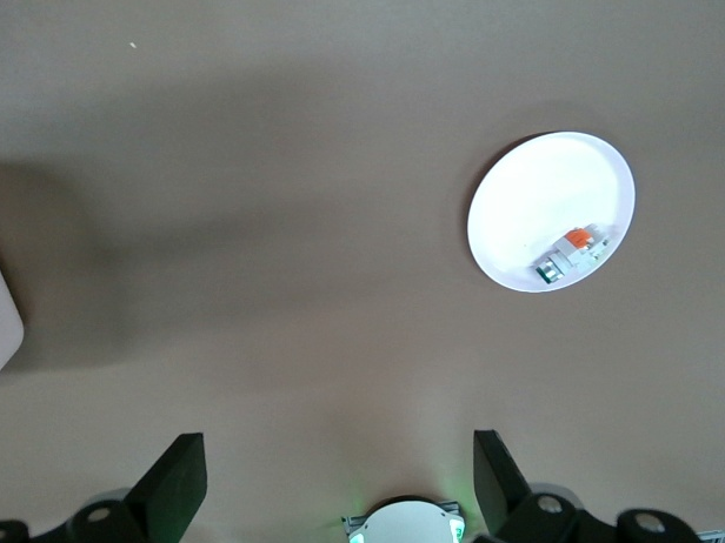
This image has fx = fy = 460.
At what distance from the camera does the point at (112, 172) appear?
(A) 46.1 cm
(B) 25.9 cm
(A) 46.1 cm
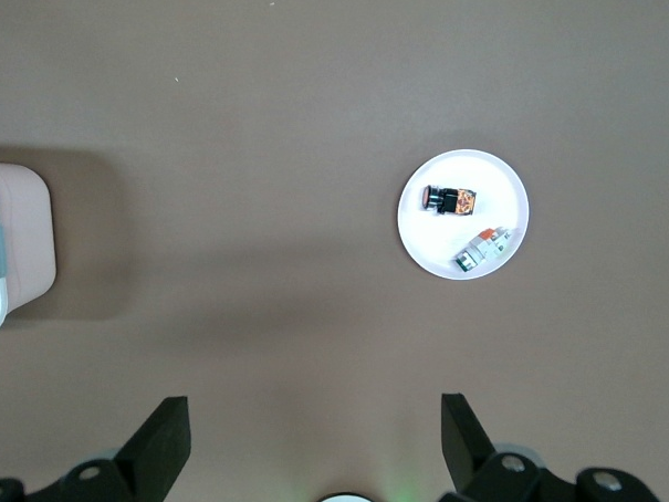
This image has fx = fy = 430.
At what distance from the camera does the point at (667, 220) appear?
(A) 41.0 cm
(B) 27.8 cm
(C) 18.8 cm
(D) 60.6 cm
(D) 60.6 cm
